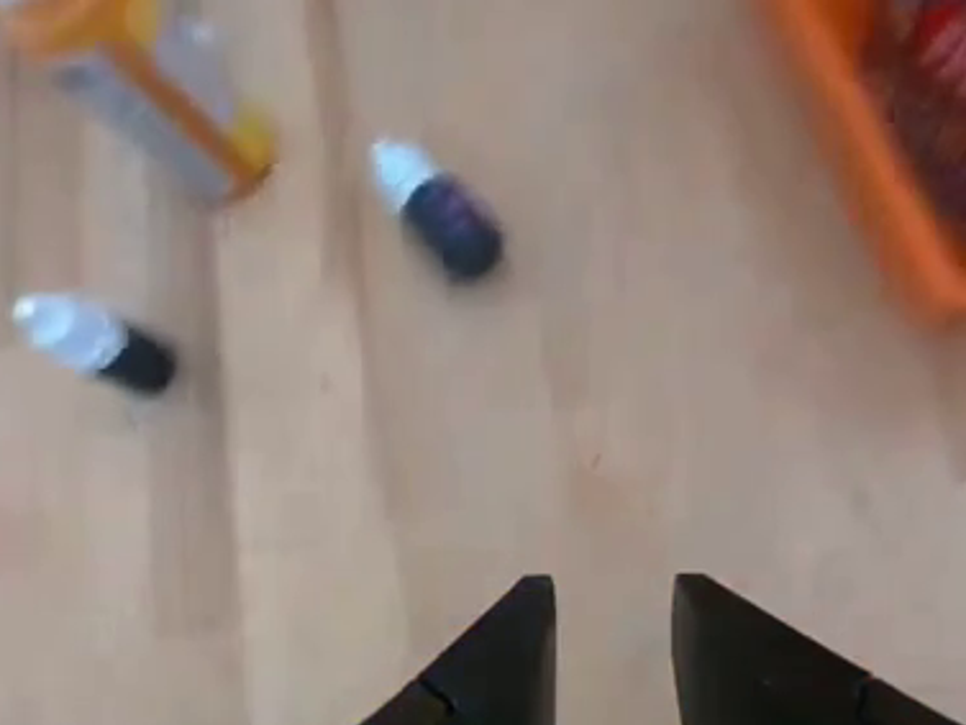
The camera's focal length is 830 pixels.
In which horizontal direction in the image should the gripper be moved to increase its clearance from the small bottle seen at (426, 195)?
right
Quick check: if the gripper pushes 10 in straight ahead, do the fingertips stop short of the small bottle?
no
